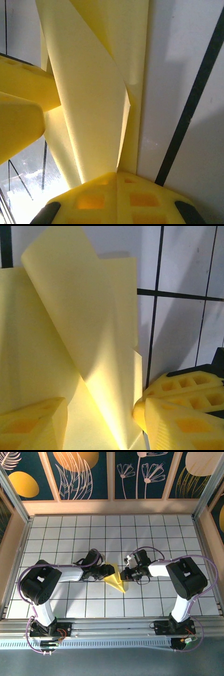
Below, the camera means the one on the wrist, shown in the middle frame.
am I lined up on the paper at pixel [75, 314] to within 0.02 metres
No
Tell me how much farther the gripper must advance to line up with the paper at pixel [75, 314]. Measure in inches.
0.3
